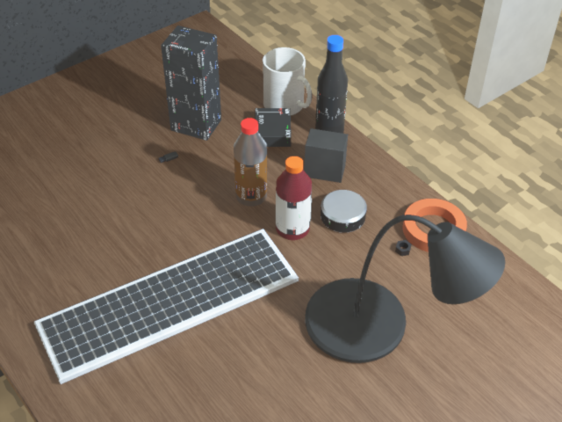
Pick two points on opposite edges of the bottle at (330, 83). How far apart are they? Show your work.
Actual span ≈ 5.8 cm
Endpoints: (317, 83), (347, 84)
Span in pixels = √((347 - 317)² + (84 - 83)²) = 30 px
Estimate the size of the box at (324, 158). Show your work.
Actual span ≈ 9.8 cm
Endpoints: (321, 179), (329, 131)
Span in pixels = √((329 - 321)² + (179 - 131)²) = 49 px
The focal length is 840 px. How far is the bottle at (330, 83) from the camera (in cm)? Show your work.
Distance from the camera = focal length × actual span / span in pixels = 840 × 5.8 / 30 = 162.4 cm
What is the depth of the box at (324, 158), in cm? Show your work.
Distance from the camera = focal length × actual span / span in pixels = 840 × 9.8 / 49 = 168.0 cm
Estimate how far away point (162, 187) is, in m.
1.643
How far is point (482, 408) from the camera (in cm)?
131.6
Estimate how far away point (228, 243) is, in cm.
152.7
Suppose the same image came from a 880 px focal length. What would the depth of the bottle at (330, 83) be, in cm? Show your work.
Distance from the camera = focal length × actual span / span in pixels = 880 × 5.8 / 30 = 170.1 cm
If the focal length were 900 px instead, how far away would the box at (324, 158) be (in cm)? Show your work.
Distance from the camera = focal length × actual span / span in pixels = 900 × 9.8 / 49 = 180.0 cm
